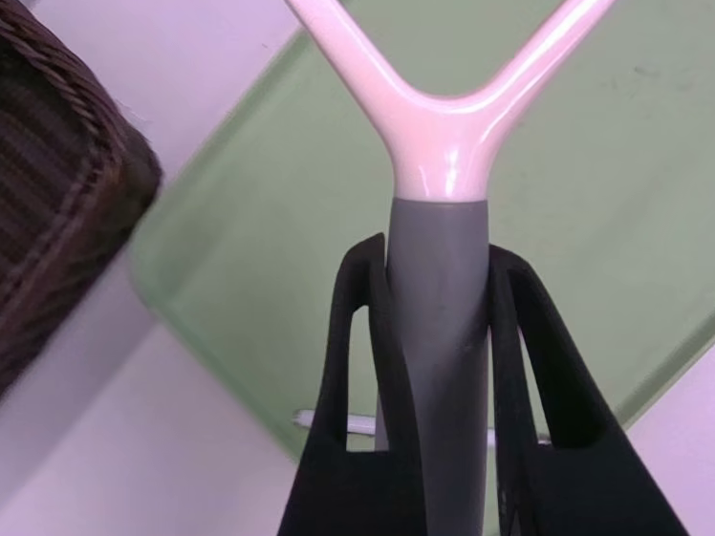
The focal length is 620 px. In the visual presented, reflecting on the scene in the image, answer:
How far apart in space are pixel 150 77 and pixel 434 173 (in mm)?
347

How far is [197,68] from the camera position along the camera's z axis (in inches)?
14.98

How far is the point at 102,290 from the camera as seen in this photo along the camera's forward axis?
388 millimetres

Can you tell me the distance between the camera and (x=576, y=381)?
71 mm

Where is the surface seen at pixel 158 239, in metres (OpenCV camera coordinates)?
(-0.117, -0.017, 0.371)

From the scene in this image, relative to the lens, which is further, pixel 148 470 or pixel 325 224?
pixel 148 470

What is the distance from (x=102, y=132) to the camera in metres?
0.27

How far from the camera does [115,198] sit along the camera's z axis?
282 millimetres

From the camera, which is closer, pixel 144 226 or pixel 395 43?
pixel 395 43

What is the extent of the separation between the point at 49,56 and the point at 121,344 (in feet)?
0.57

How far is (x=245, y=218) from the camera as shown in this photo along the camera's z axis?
36.0 centimetres

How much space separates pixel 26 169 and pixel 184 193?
0.11 metres

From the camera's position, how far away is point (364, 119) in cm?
34.4

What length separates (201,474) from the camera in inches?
14.22

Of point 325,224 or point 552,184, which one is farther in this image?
point 325,224

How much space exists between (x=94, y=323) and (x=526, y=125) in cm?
28.2

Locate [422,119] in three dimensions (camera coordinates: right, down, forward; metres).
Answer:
(0.009, -0.021, 0.088)
